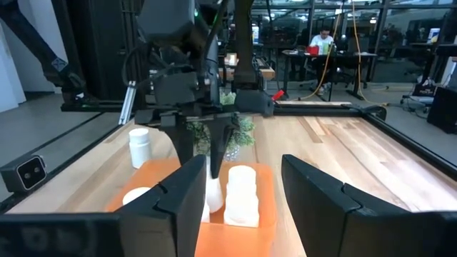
The bottle at (138, 135) lies roughly 36.8cm from the fingertips.
The bright orange rectangular plastic basket at (226, 241) lies roughly 15.9cm from the fingertips.
